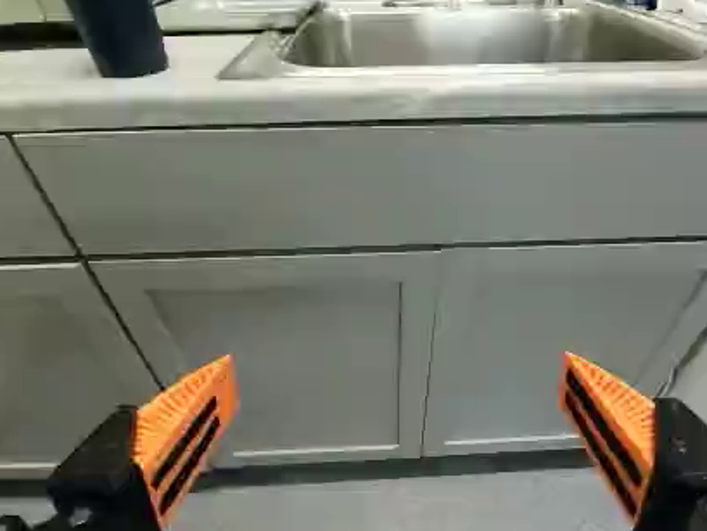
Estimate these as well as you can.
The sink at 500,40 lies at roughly 0.785 m from the camera.
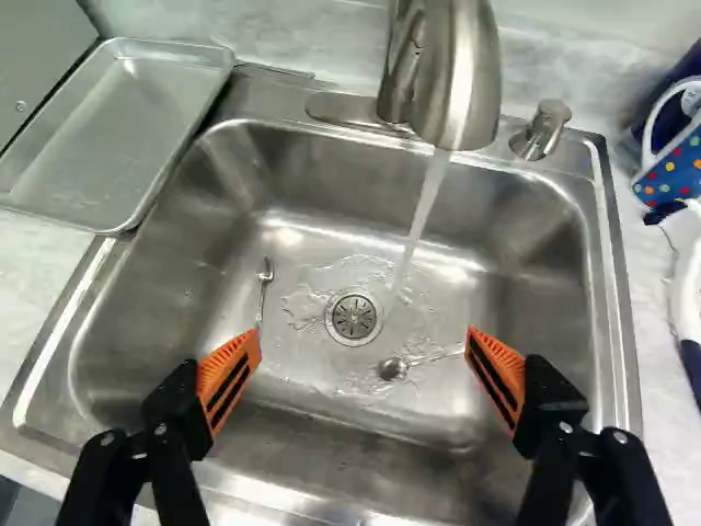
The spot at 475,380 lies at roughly 0.454 m from the camera.
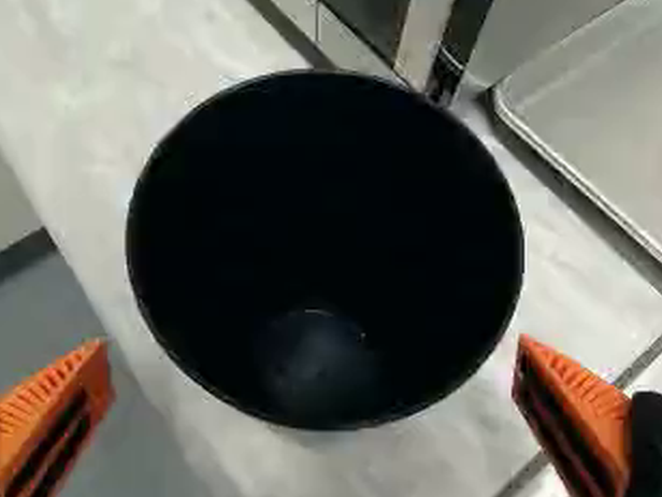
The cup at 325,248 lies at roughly 0.214 m from the camera.
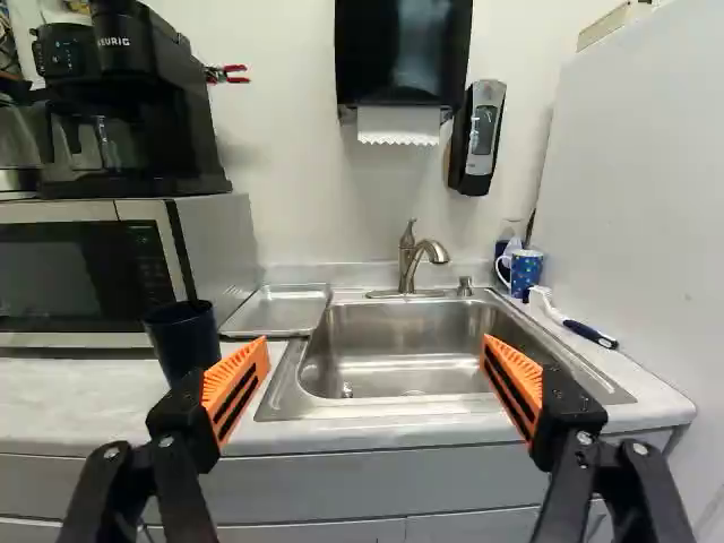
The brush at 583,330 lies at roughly 0.631 m from the camera.
